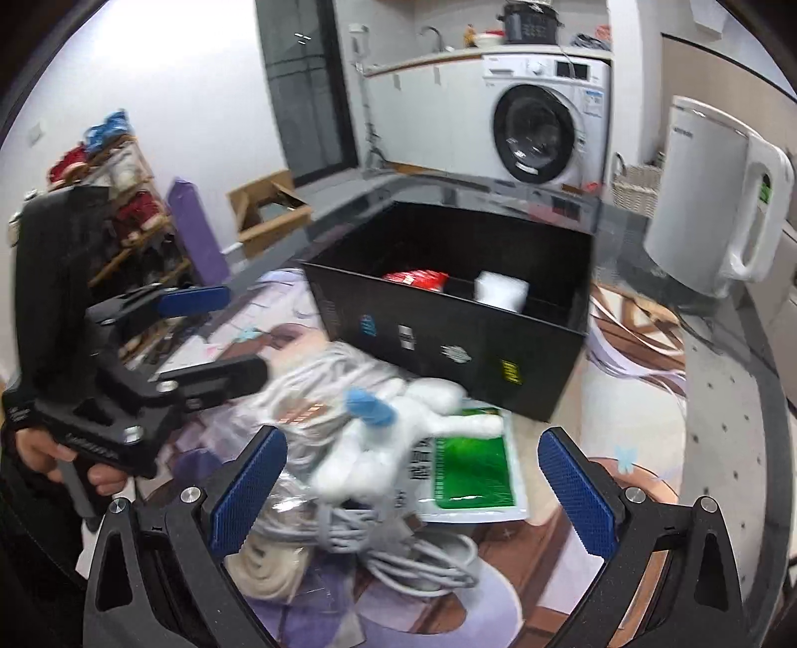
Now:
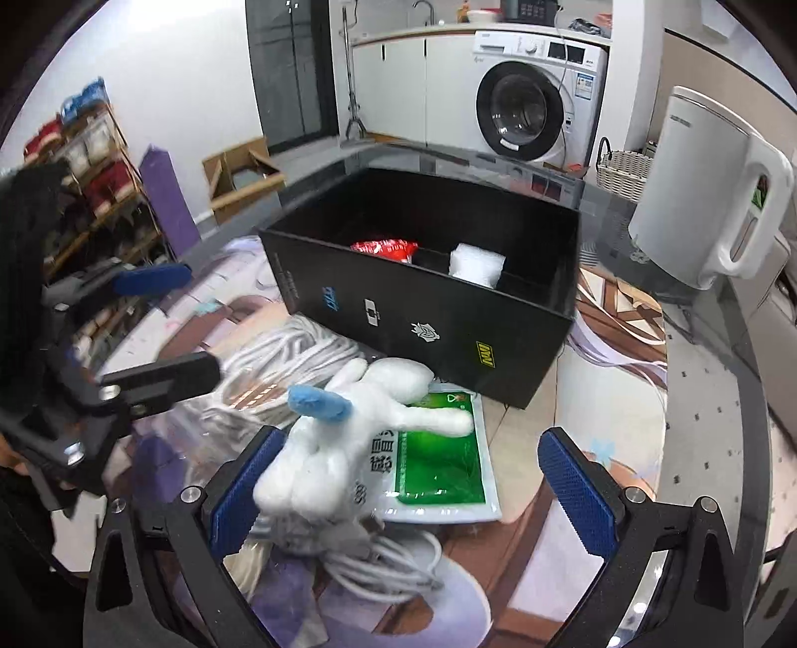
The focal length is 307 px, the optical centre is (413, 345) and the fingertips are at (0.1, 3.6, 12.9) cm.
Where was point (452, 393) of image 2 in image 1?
[483, 409]
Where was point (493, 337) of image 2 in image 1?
[518, 356]
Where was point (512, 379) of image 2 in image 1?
[536, 394]
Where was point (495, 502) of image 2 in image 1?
[525, 504]
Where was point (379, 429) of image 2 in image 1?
[420, 435]
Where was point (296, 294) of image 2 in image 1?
[337, 321]
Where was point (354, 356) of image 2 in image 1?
[394, 377]
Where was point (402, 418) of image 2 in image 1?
[440, 426]
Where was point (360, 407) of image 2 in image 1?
[404, 415]
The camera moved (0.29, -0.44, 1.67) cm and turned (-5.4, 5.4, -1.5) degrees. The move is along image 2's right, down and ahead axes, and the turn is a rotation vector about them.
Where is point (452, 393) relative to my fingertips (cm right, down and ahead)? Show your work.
Match in image 1: (483, 409)
Lens distortion: too large to triangulate
Estimated depth ≈ 17.1 cm
Right of the camera = (x - centre x) × depth / focal length = (452 - 413) × 17.1 / 307 = 2.2 cm
Down from the camera = (y - centre y) × depth / focal length = (393 - 345) × 17.1 / 307 = 2.7 cm
Offset = (right, down, depth) - fingertips = (2.2, 2.7, 17.1) - (0.1, 3.6, 12.9) = (2.1, -0.9, 4.2) cm
Is that point where the fingertips would close? no
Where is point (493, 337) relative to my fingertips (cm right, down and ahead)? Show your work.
Match in image 1: (518, 356)
Lens distortion: small
Without the rotation = (518, 356) rotated by (5.4, -5.4, 1.5) degrees = (487, 329)
Shift in y = 329 - 337 = -8 px, too small to triangulate
Estimated depth ≈ 13.8 cm
Right of the camera = (x - centre x) × depth / focal length = (493 - 413) × 13.8 / 307 = 3.6 cm
Down from the camera = (y - centre y) × depth / focal length = (337 - 345) × 13.8 / 307 = -0.4 cm
Offset = (right, down, depth) - fingertips = (3.6, -0.4, 13.8) - (0.1, 3.6, 12.9) = (3.5, -4.0, 0.9) cm
Is that point where the fingertips would close? no
